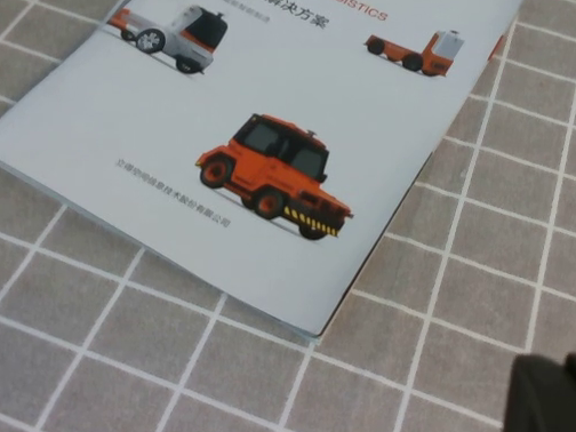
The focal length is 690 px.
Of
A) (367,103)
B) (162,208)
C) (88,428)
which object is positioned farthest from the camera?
(367,103)

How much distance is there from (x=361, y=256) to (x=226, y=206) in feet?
0.249

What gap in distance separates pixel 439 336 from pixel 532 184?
0.114 metres

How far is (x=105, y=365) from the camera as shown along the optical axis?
318mm

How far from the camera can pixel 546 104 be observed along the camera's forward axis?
1.408 ft

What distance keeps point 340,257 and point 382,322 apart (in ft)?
0.130

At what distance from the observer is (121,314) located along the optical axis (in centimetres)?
33.1

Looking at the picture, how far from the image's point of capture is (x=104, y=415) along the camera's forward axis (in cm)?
30.6

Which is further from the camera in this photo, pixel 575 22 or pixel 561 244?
pixel 575 22

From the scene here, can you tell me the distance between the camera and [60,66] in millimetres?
409

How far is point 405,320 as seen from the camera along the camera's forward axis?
13.47 inches

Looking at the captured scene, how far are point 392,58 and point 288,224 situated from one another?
143 mm

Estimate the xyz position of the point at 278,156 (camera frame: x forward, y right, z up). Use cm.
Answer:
(38.8, -0.5, 3.4)

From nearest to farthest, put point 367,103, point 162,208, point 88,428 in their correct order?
1. point 88,428
2. point 162,208
3. point 367,103

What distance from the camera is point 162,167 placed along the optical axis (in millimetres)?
377

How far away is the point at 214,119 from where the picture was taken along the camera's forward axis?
15.69 inches

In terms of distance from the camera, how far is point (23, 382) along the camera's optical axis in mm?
310

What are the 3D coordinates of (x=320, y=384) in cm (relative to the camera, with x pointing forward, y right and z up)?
(32.1, 1.5, -7.8)

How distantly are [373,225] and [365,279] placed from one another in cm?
3.2

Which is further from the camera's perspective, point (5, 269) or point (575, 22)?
point (575, 22)

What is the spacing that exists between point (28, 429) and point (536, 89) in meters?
0.344

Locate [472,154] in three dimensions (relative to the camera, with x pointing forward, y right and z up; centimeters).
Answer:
(40.3, 10.7, 3.5)
